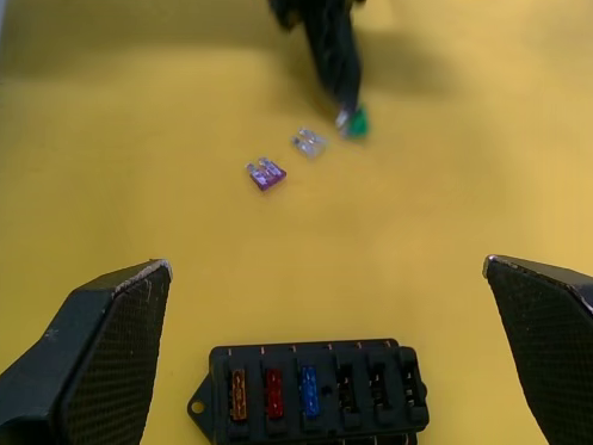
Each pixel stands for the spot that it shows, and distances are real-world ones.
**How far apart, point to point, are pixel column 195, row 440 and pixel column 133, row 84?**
Close to 19.7 cm.

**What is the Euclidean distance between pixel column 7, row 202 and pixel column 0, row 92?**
Best guess: 7.0 cm.

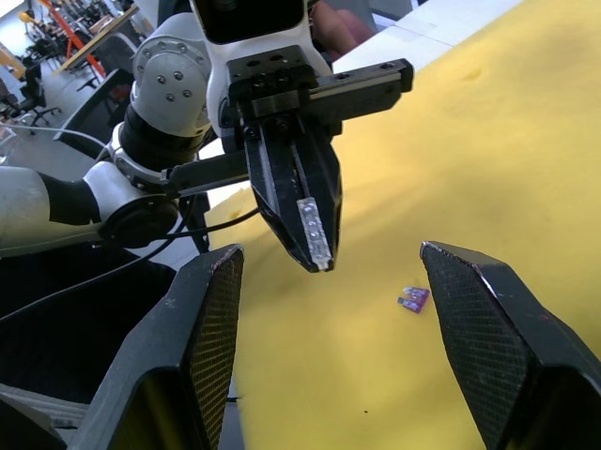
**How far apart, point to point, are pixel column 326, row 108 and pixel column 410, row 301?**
Close to 15.8 cm.

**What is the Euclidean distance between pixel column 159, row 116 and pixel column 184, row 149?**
Best guess: 3.7 cm.

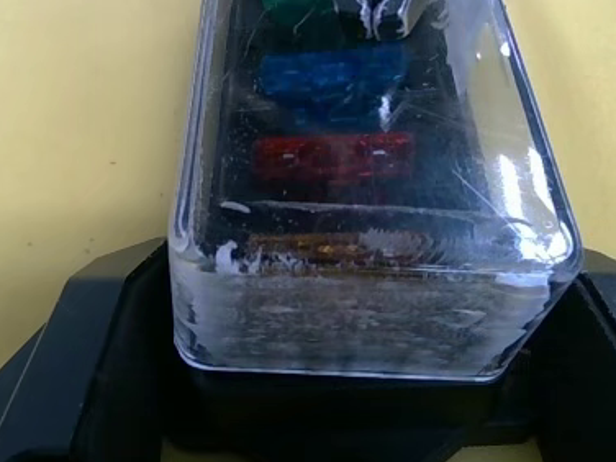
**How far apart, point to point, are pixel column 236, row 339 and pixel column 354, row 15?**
Close to 4.0 cm.

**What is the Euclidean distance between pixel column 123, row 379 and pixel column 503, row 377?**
Best guess: 4.3 cm.

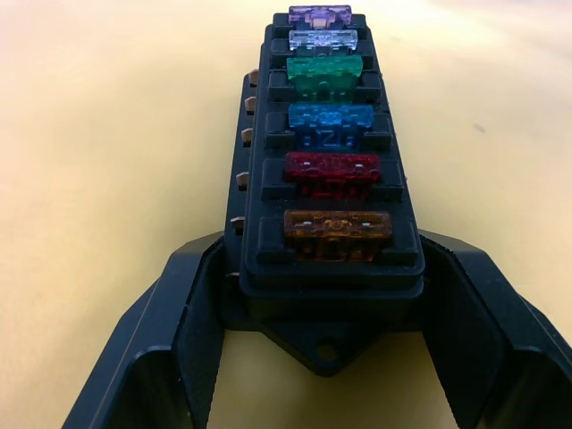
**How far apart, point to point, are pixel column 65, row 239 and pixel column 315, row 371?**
Close to 7.8 cm.

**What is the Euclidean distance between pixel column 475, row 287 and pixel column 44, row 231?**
Best guess: 11.1 cm.

